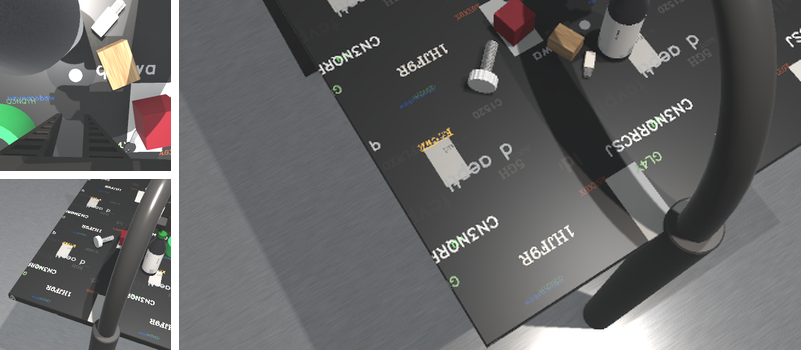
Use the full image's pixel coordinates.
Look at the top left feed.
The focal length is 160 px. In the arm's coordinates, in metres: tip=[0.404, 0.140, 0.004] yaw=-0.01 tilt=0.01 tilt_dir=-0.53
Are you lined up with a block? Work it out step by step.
Block: at (118, 64)
Where the gripper would land: (78, 83)
Offset right in the picture ≈ 0.047 m
Offset up in the picture ≈ 0.033 m
Picture right, in the arm's axes = (cos(yaw), sin(yaw)) = (cos(-0.01), sin(-0.01)) = (1.000, -0.010)
Picture up, in the arm's axes = (-sin(yaw), cos(yaw)) = (0.010, 1.000)
Move = offset right × picture right + offset up × picture up = 0.047 × (1.000, -0.010) + 0.033 × (0.010, 1.000) = (0.047, 0.033) m
Target = tip + move = (0.404, 0.140) + (0.047, 0.033) = (0.451, 0.173) m
Length of the move = √(0.047² + 0.033²) = 0.057 m
Lined up (within 0.02 m)? 0.057 ≥ 0.02, so no
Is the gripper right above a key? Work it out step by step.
Key: at (131, 143)
Where the gripper would land: (78, 83)
Offset right in the picture ≈ 0.084 m
Offset up in the picture ≈ -0.095 m
Picture right, in the arm's axes = (cos(yaw), sin(yaw)) = (cos(-0.01), sin(-0.01)) = (1.000, -0.010)
Picture up, in the arm's axes = (-sin(yaw), cos(yaw)) = (0.010, 1.000)
Move = offset right × picture right + offset up × picture up = 0.084 × (1.000, -0.010) + (-0.095) × (0.010, 1.000) = (0.083, -0.096) m
Target = tip + move = (0.404, 0.140) + (0.083, -0.096) = (0.487, 0.044) m
Length of the move = √(0.083² + (-0.096)²) = 0.127 m
Lined up (within 0.02 m)? 0.127 ≥ 0.02, so no
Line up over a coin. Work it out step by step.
Coin: at (75, 75)
Where the gripper would land: (78, 83)
Offset right in the picture ≈ -0.004 m
Offset up in the picture ≈ 0.012 m
Picture right, in the arm's axes = (cos(yaw), sin(yaw)) = (cos(-0.01), sin(-0.01)) = (1.000, -0.010)
Picture up, in the arm's axes = (-sin(yaw), cos(yaw)) = (0.010, 1.000)
Move = offset right × picture right + offset up × picture up = -0.004 × (1.000, -0.010) + 0.012 × (0.010, 1.000) = (-0.004, 0.012) m
Target = tip + move = (0.404, 0.140) + (-0.004, 0.012) = (0.400, 0.152) m
Length of the move = √((-0.004)² + 0.012²) = 0.013 m
Lined up before moving (within 0.02 m)? 0.013 < 0.02, so yes
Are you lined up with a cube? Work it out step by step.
Cube: at (160, 121)
Where the gripper would land: (78, 83)
Offset right in the picture ≈ 0.097 m
Offset up in the picture ≈ -0.030 m
Picture right, in the arm's axes = (cos(yaw), sin(yaw)) = (cos(-0.01), sin(-0.01)) = (1.000, -0.010)
Picture up, in the arm's axes = (-sin(yaw), cos(yaw)) = (0.010, 1.000)
Move = offset right × picture right + offset up × picture up = 0.097 × (1.000, -0.010) + (-0.030) × (0.010, 1.000) = (0.097, -0.031) m
Target = tip + move = (0.404, 0.140) + (0.097, -0.031) = (0.501, 0.109) m
Length of the move = √(0.097² + (-0.031)²) = 0.102 m
Lined up (within 0.02 m)? 0.102 ≥ 0.02, so no
